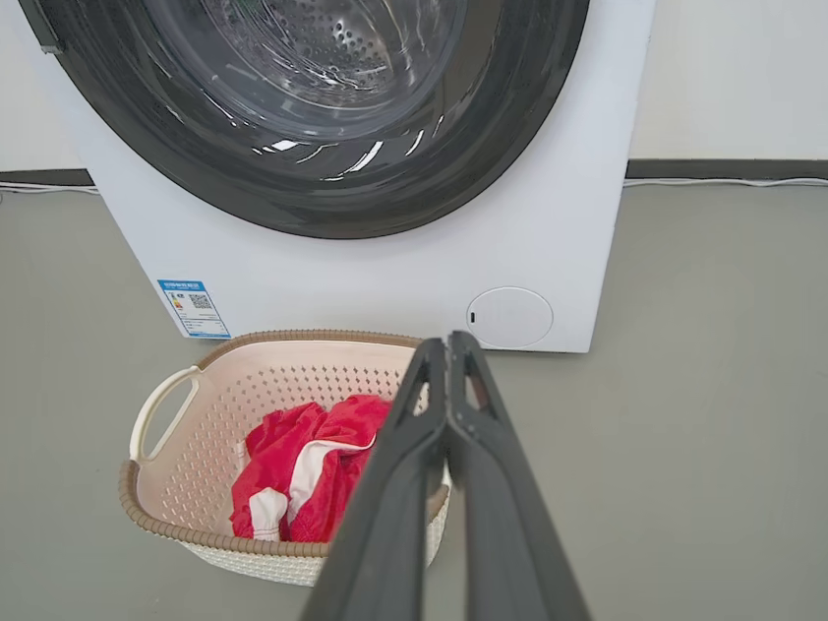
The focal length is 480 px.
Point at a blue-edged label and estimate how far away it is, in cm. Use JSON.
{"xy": [188, 297], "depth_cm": 66.1}
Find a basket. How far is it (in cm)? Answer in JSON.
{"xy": [284, 368], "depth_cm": 54.6}
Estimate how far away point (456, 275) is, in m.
0.582
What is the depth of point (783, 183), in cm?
91.7
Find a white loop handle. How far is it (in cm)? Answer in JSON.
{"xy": [188, 373], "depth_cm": 48.3}
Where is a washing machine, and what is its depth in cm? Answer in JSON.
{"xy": [341, 81], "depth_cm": 48.2}
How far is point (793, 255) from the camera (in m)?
0.764
